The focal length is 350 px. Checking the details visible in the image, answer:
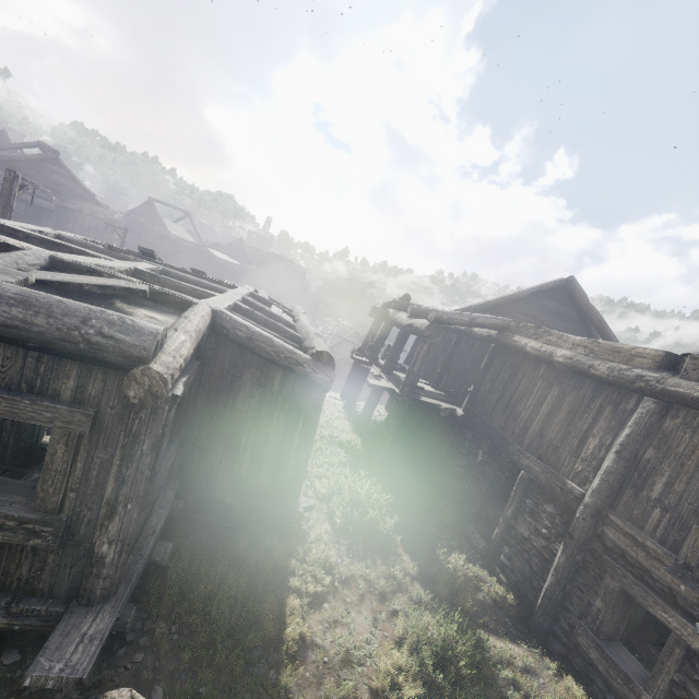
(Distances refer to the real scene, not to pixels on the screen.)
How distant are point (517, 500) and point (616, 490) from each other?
7.36 feet

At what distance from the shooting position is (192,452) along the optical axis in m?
6.00

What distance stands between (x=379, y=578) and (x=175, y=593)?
3507 millimetres

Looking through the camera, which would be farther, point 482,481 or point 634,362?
point 482,481

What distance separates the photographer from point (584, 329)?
638 inches

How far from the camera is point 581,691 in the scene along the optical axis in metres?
5.26

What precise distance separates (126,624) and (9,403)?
2.62m

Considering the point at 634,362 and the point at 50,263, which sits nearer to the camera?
the point at 50,263

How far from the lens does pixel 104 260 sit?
22.0 ft

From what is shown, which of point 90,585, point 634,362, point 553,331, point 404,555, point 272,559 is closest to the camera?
point 90,585

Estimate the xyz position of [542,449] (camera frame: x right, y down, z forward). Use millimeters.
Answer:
(4275, 2216, 7750)

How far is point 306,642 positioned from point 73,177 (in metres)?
33.5

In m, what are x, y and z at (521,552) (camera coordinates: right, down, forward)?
(3.58, 4.21, 7.27)

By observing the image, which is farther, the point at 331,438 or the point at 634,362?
the point at 331,438

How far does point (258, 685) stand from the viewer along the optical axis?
4070mm

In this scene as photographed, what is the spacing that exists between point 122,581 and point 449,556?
6.11 m

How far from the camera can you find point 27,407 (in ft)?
10.7

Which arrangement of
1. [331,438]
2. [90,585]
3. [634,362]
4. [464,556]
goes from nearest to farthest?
[90,585] → [634,362] → [464,556] → [331,438]

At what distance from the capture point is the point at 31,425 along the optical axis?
17.3 feet

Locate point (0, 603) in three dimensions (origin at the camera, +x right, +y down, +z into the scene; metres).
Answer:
(-3.47, 2.52, 3.47)

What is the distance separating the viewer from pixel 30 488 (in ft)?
12.2

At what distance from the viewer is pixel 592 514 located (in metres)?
6.11

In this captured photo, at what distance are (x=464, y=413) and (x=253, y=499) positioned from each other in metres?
6.94
